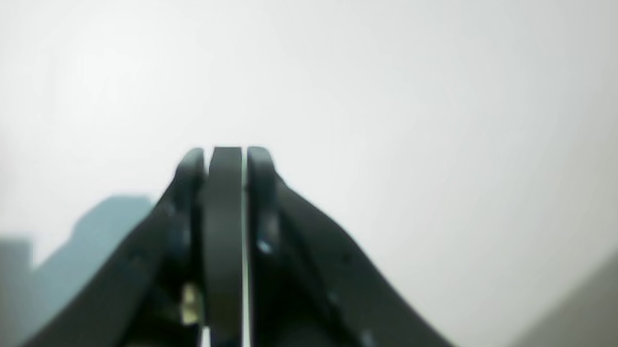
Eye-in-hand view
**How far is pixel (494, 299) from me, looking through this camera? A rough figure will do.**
In camera coordinates, pixel (494, 299) has a depth of 28cm.

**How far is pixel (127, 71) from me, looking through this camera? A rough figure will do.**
In camera coordinates, pixel (127, 71) has a depth of 18cm.

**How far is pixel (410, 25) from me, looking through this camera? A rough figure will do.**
In camera coordinates, pixel (410, 25) has a depth of 24cm.

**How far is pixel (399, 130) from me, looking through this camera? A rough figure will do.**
In camera coordinates, pixel (399, 130) has a depth of 24cm.

